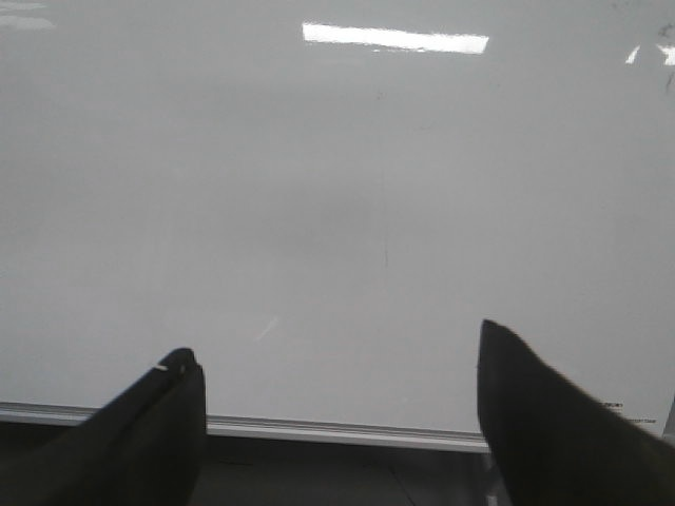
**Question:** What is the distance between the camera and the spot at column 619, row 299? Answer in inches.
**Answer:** About 15.4in from the camera.

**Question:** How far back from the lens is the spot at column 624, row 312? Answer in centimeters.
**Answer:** 39.3cm.

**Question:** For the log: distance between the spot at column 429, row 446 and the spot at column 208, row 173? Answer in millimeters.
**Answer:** Roughly 281mm in a straight line.

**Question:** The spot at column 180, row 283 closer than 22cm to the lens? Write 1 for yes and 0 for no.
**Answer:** 0

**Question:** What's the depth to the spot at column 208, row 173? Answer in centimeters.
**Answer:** Depth: 36.5cm.

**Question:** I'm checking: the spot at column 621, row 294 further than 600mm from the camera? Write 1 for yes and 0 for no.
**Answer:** 0

